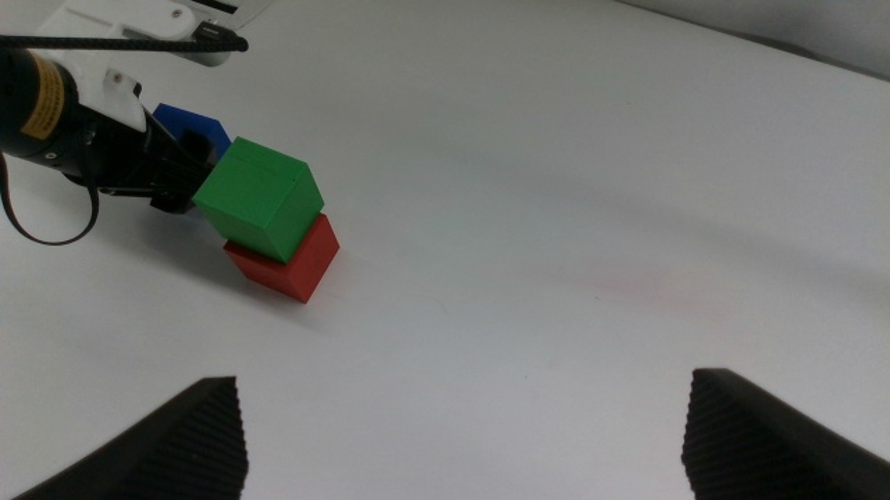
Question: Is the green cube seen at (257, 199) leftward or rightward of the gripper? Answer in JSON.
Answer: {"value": "left"}

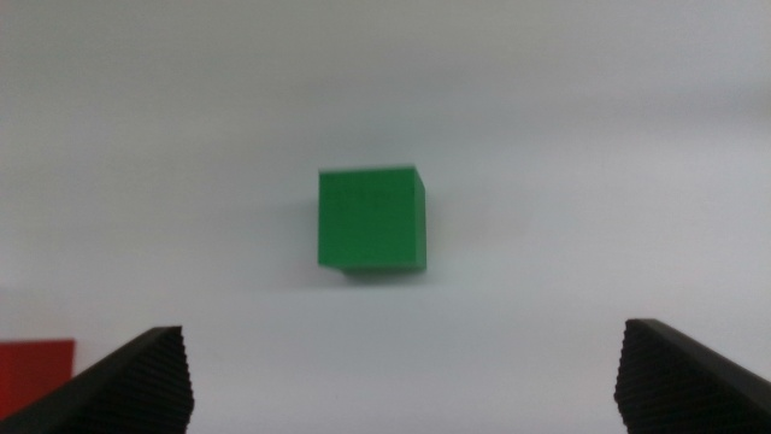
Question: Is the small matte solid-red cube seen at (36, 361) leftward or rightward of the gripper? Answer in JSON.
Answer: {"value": "left"}

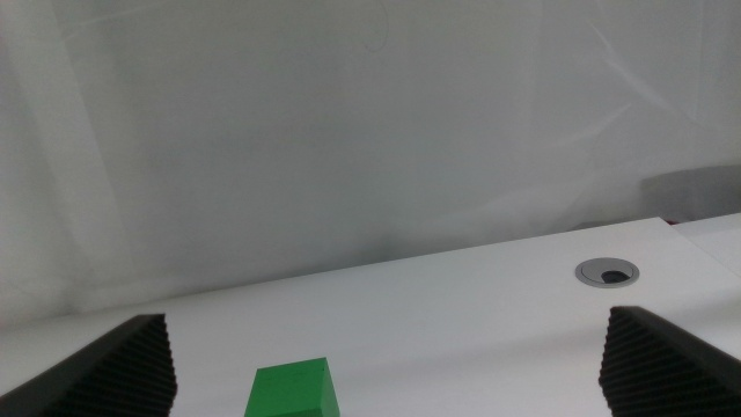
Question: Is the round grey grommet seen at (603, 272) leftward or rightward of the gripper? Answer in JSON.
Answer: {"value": "right"}

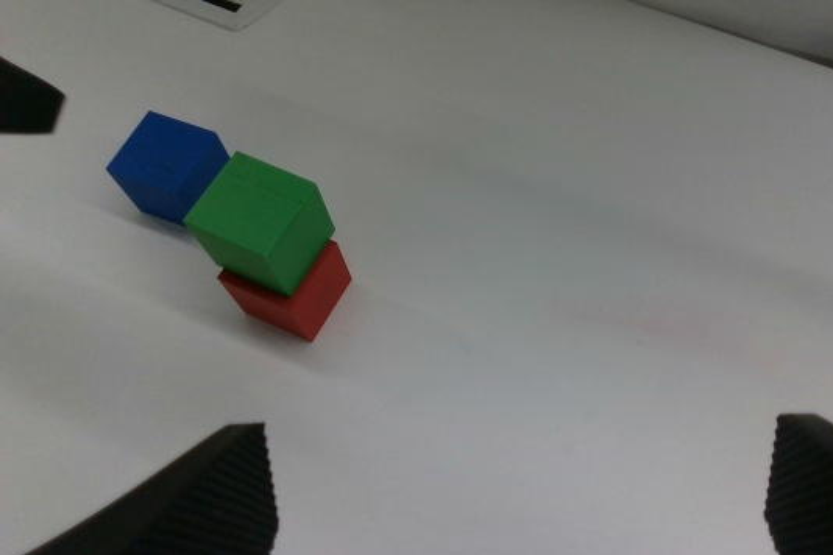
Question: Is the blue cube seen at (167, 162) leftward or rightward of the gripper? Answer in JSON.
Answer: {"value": "left"}

